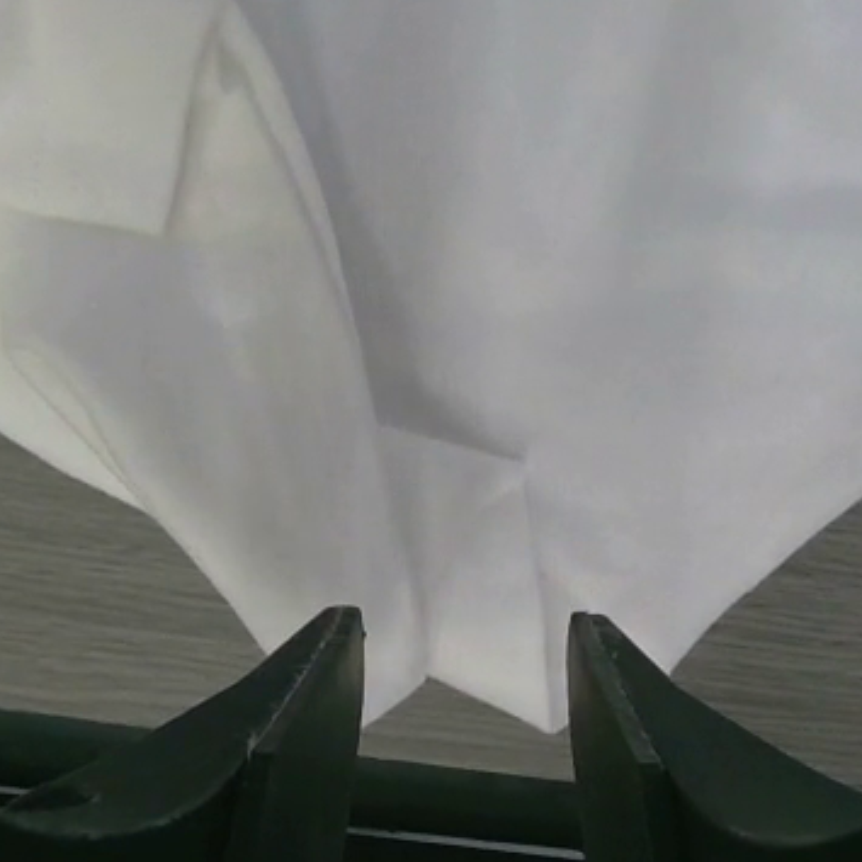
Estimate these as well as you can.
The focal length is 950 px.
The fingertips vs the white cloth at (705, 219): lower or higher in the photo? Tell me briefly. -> In the photo, the fingertips appear lower than the white cloth at (705, 219).
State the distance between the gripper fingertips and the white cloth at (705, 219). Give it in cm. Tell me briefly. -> roughly 9.0 centimeters
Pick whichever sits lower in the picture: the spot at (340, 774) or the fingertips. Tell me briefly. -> The spot at (340, 774) is lower in the picture.
